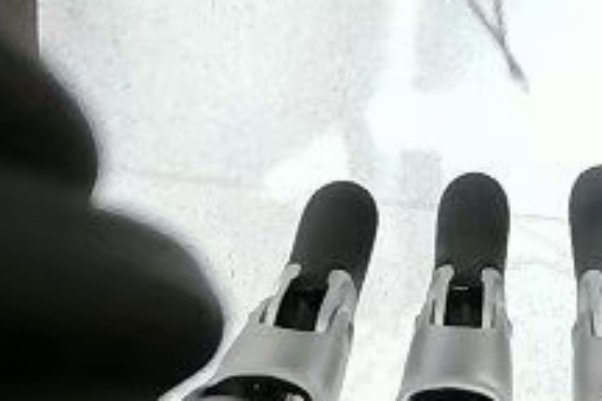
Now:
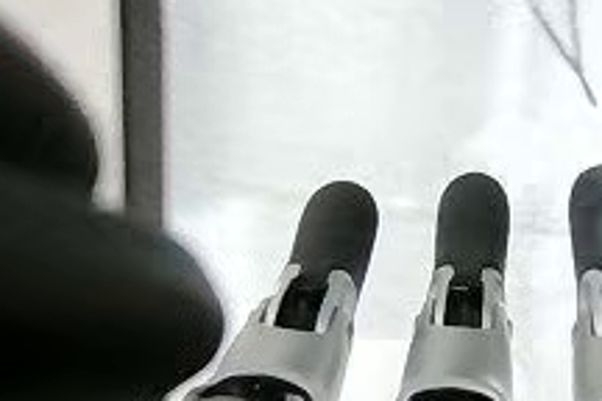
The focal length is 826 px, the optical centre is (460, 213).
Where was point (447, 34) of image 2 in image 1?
[339, 6]
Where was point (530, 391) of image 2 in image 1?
hidden
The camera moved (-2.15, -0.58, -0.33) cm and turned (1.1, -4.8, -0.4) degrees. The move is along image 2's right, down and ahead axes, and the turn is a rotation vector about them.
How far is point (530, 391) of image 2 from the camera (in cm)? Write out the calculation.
In image 1: hidden, so can't triangulate
Depth by eye ≈ 55.2 cm
